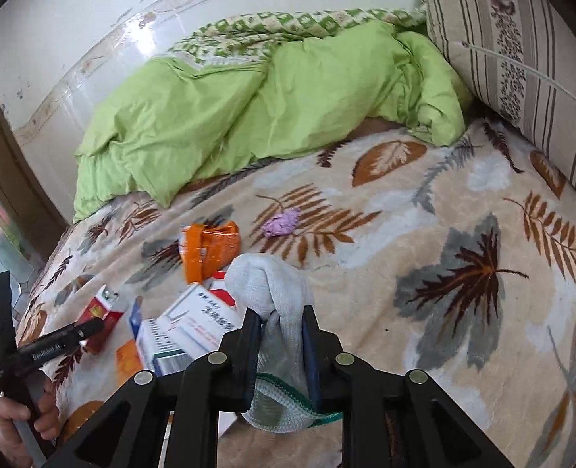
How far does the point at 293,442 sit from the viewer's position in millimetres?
119

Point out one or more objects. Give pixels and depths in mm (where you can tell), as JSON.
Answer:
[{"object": "green duvet", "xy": [261, 108], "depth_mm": 439}, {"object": "striped cushion", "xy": [519, 60]}, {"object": "white wall", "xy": [63, 40]}, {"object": "purple crumpled wad", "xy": [281, 221], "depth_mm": 287}, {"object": "orange wrapper", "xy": [210, 249], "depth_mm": 242}, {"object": "white medicine box", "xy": [198, 322], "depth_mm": 167}]

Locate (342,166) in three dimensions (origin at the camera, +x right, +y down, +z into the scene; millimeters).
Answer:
(87, -107, 371)

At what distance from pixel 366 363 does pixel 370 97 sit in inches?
18.10

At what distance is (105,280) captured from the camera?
306 mm

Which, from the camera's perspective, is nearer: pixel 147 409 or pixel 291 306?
pixel 147 409

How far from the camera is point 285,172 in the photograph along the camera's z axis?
406mm

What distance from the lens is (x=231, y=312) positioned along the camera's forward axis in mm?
178

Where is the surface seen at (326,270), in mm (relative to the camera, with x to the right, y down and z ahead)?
(36, 35, 229)

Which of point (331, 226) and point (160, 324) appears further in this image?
point (331, 226)

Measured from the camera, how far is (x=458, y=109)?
0.313 m

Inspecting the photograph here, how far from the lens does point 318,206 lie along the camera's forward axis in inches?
12.06

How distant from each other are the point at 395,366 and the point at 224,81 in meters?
0.531

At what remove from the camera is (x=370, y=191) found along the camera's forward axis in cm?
30.3

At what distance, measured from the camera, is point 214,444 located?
1.77 inches

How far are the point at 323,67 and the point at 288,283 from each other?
1.483 feet

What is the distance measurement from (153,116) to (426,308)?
537 millimetres

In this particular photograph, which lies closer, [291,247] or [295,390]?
[295,390]
